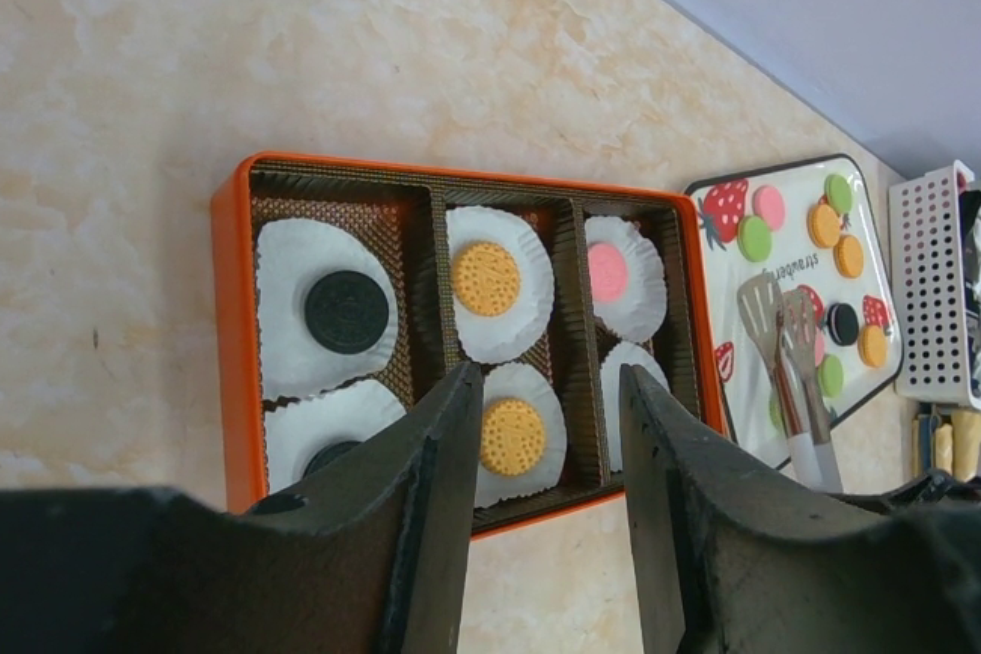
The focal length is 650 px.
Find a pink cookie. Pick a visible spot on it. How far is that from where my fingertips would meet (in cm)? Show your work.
Where the fingertips would meet: pixel (548, 377), depth ~ 14.9 cm
Pink cookie: pixel (606, 262), depth ~ 48.5 cm
Ahead = object depth - fingertip depth = 48.5 - 14.9 = 33.6 cm
Right of the fingertips ~ 4.3 cm
Down from the fingertips ~ -4.1 cm
Distance = sqrt(ahead**2 + right**2 + down**2) = sqrt(33.6**2 + 4.3**2 + (-4.1)**2) = 34.1 cm
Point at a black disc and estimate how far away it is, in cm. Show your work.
Position in the image: (344, 308)
Edge pixels: (305, 312), (388, 312)
Apparent size = 388 - 305 = 83 px
Actual size ~ 4.5 cm
Depth = focal length * actual size / apparent size = 650 * 4.5 / 83 = 35.2 cm
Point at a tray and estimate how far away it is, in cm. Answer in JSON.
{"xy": [802, 262], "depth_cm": 67.3}
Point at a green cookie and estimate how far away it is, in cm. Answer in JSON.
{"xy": [752, 228], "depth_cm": 62.1}
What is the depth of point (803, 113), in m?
0.728
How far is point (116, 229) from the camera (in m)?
0.306
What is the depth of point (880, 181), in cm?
83.0
